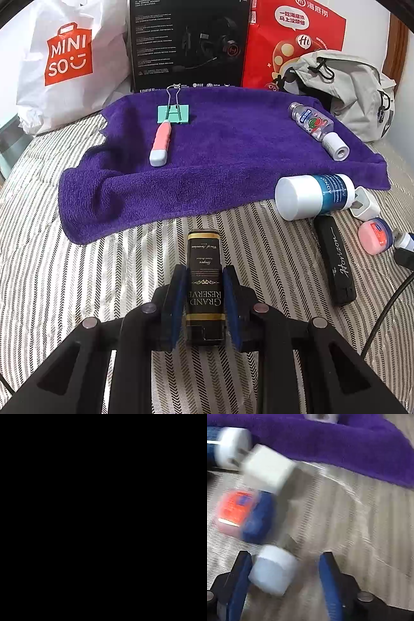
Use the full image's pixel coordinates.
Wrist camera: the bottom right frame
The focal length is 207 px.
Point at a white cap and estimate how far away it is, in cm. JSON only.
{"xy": [273, 573], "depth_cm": 10.3}
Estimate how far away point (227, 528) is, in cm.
12.5
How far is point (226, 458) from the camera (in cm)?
14.8
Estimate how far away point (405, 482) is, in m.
0.15
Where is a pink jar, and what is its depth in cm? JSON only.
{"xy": [237, 512], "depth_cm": 12.6}
